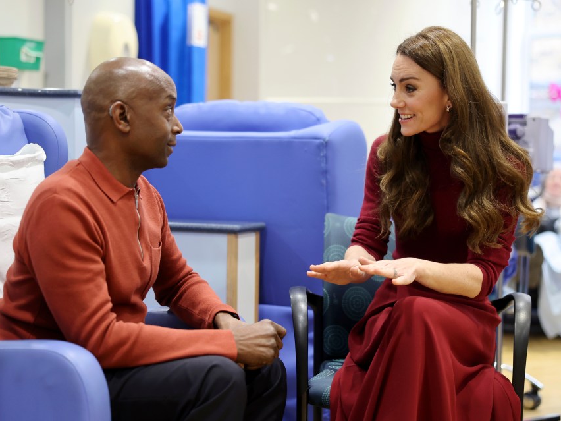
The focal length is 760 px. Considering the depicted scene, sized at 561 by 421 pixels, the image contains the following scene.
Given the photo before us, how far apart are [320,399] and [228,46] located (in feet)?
18.7

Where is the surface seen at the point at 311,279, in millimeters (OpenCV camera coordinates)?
(112, 252, 2784)

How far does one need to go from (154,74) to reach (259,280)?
138cm

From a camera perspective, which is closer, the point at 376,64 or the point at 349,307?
the point at 349,307

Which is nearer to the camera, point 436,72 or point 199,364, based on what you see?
point 199,364

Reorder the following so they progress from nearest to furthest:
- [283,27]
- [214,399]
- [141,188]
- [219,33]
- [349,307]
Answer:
1. [214,399]
2. [141,188]
3. [349,307]
4. [283,27]
5. [219,33]

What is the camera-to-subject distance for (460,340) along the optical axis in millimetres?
1867

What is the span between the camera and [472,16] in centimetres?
331

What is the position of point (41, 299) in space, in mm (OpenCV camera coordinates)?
(-487, 181, 1565)

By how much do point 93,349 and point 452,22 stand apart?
548cm

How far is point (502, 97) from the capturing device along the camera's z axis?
12.5 ft

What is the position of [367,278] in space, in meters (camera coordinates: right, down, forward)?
(0.24, 0.18, 2.08)

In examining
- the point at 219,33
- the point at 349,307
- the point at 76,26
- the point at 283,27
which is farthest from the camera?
the point at 219,33

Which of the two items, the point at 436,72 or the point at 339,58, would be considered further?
the point at 339,58

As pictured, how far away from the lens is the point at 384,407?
1.77 metres

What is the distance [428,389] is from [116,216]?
0.82m

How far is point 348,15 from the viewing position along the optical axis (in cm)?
611

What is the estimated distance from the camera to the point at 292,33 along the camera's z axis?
19.8 ft

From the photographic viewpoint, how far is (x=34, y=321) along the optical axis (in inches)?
61.9

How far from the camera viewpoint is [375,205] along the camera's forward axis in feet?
7.26

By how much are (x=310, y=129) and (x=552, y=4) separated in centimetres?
473

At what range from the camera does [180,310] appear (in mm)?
1871

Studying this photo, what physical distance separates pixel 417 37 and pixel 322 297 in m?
0.80
